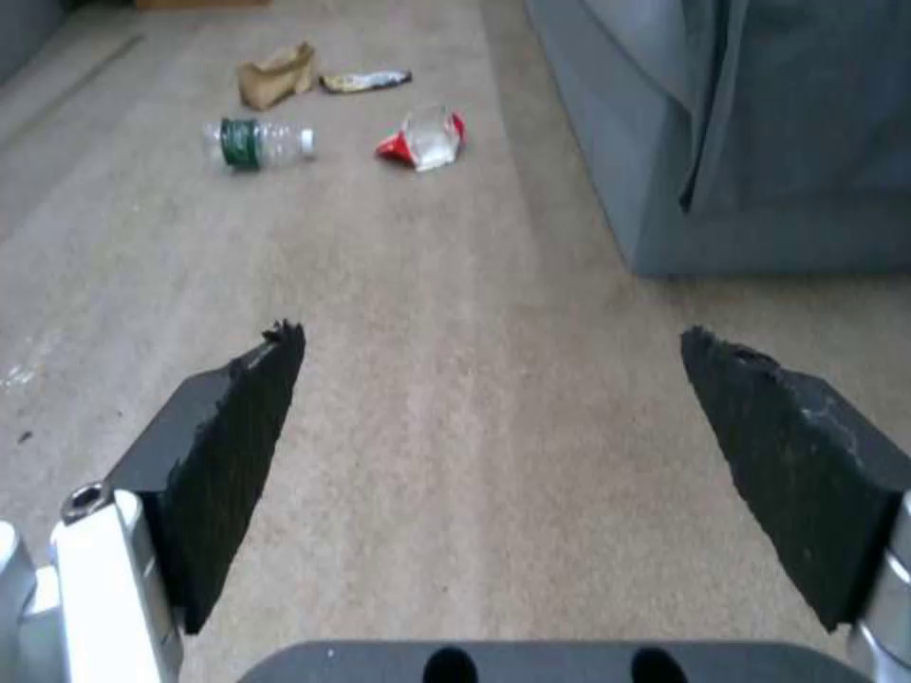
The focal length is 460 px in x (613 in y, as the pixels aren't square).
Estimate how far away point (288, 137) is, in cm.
79.7
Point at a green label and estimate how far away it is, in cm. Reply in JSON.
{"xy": [256, 145], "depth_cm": 77.2}
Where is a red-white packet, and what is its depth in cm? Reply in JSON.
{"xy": [424, 141], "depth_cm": 78.1}
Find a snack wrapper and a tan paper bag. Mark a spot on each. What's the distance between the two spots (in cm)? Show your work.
Snack wrapper: pixel (366, 80), depth ≈ 101.9 cm
Tan paper bag: pixel (275, 76), depth ≈ 97.3 cm
Gap in the image plane ≈ 18.5 cm
Depth gap = 101.9 − 97.3 = 4.6 cm
Total distance = √(gap in the image plane² + depth gap²) = √(18.5² + 4.6²) = 19.1 cm
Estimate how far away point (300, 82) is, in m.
1.008
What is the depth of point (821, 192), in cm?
45.9
